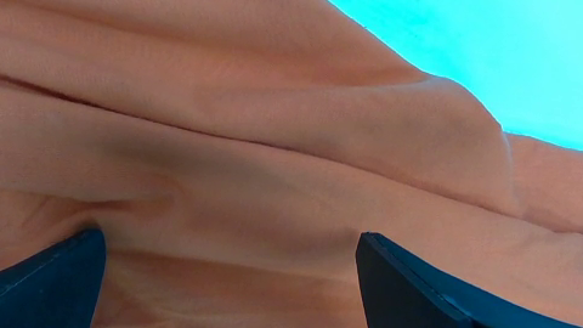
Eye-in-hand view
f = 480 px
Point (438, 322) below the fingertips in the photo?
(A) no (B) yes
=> B
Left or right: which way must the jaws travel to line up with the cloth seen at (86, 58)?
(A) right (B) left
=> B
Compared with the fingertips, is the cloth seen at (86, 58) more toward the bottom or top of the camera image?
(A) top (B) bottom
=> A
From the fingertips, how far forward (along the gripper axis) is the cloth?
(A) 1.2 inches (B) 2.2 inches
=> A
